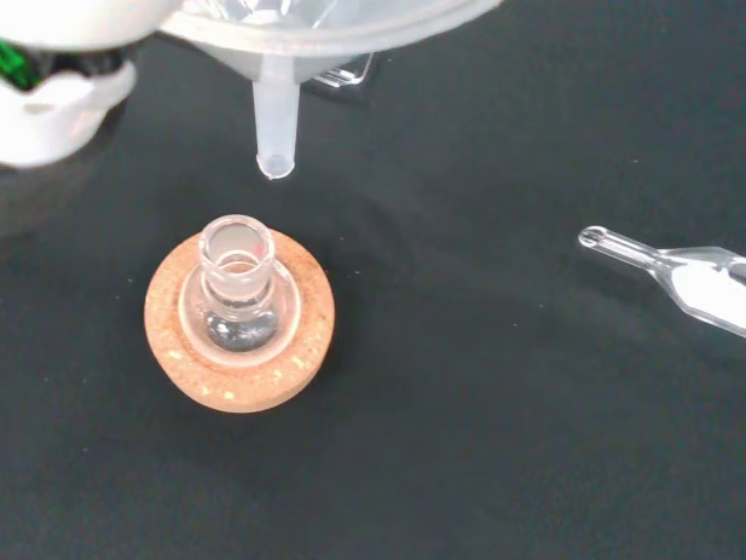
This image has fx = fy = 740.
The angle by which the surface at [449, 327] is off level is 0 degrees.
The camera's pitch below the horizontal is 70 degrees.
